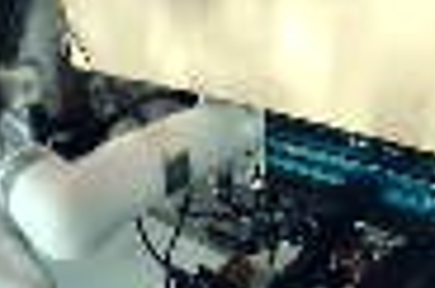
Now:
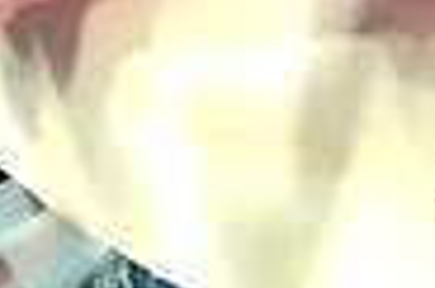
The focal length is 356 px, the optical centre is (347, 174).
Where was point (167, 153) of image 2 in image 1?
[338, 14]
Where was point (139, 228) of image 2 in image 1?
[303, 83]
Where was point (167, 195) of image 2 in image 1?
[334, 46]
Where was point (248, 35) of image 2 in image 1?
out of view
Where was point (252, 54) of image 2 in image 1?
out of view
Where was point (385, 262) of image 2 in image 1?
out of view
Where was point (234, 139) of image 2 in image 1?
out of view
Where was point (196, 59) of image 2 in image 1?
out of view
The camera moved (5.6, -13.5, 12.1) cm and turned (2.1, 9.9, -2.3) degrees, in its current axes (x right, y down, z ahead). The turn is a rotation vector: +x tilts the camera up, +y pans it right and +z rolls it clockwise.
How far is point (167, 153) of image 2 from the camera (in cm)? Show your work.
Same point in image 1: (338, 14)
Lens distortion: too large to triangulate
Depth by eye ≈ 21.5 cm
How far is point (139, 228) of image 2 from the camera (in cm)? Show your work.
Same point in image 1: (303, 83)
Lens distortion: too large to triangulate
Depth by eye ≈ 26.0 cm
